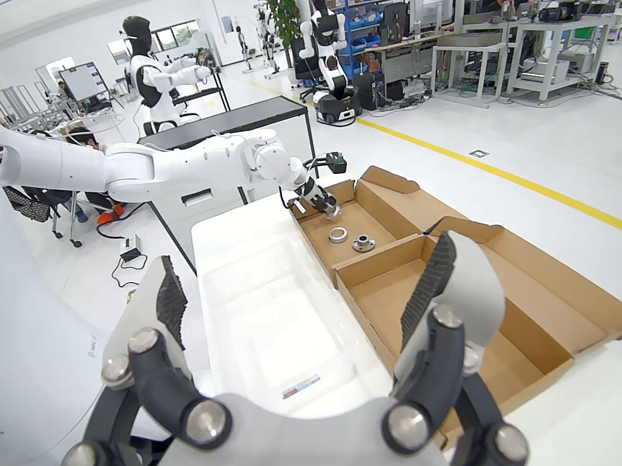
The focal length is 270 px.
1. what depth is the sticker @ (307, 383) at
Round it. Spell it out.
Forty-four centimetres.
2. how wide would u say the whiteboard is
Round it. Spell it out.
Fifty-one centimetres.
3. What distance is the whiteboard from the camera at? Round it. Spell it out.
Four hundred six centimetres.
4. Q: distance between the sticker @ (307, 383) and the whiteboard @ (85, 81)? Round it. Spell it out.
Five hundred eighty centimetres.
